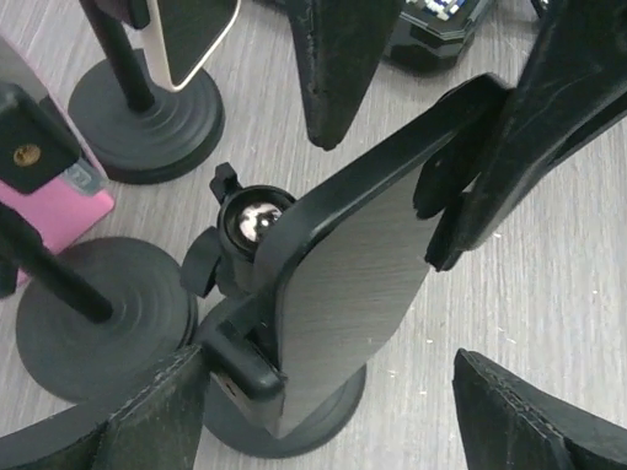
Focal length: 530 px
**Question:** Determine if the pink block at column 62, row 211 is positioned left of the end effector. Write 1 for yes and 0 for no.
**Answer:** 1

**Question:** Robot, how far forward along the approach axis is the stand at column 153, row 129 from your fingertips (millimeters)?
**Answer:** 253mm ahead.

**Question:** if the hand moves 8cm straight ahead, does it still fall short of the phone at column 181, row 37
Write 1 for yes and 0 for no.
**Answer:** 1

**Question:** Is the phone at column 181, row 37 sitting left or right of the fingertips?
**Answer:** My answer: left.

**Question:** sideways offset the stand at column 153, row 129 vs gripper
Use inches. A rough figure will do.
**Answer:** 5in to the left, approximately.

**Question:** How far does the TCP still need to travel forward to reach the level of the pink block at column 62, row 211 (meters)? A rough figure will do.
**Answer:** 0.17m ahead.

